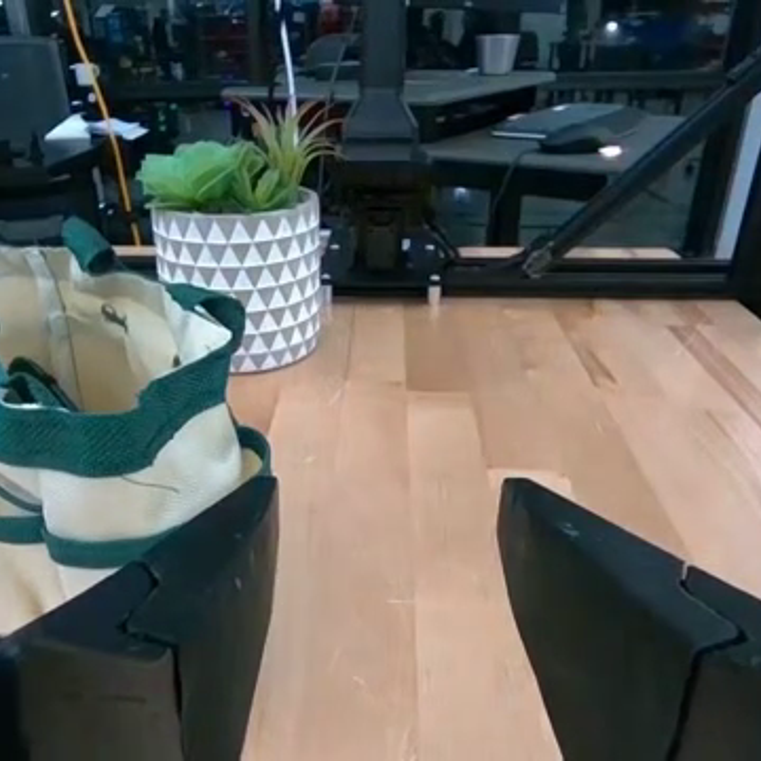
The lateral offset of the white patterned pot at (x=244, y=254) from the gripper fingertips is 70 millimeters to the left.
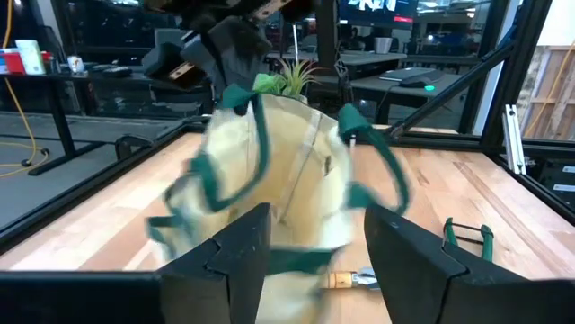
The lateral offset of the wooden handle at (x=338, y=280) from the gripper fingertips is 41 millimeters to the right.
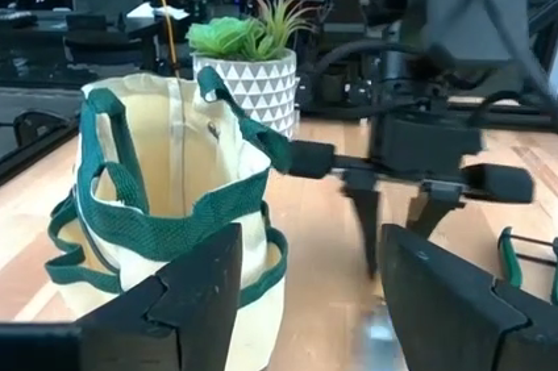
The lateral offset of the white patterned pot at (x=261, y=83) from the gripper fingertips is 22 millimeters to the left.
